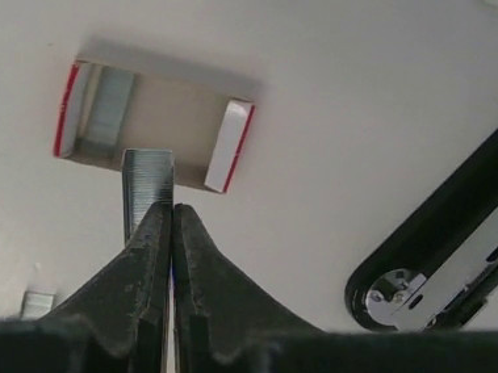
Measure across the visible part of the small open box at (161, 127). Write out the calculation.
Actual size ≈ 7.0 cm
Edges: (60, 106), (242, 145)
Apparent size = √((242 - 60)² + (145 - 106)²) = 186 px
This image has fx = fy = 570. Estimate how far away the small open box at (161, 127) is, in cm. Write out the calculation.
Distance = focal length · actual size / apparent size = 570 · 7.0 / 186 = 21.5 cm
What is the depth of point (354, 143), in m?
0.228
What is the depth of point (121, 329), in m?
0.071
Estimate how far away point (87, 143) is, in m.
0.216
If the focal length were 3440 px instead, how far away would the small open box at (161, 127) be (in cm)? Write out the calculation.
Distance = focal length · actual size / apparent size = 3440 · 7.0 / 186 = 129.5 cm
